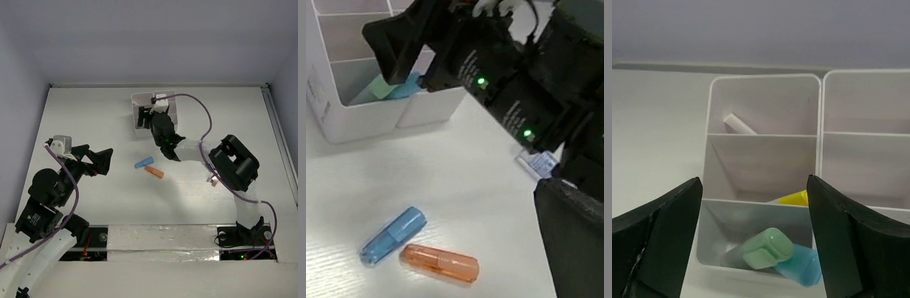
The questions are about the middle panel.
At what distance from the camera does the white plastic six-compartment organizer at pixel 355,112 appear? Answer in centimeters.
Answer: ~47.3 cm
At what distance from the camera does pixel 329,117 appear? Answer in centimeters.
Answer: ~48.2 cm
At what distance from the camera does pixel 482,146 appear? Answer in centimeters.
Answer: ~61.0 cm
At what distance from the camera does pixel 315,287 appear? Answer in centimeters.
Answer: ~40.6 cm
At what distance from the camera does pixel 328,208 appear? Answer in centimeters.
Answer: ~45.8 cm
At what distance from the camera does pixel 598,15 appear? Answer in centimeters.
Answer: ~30.0 cm
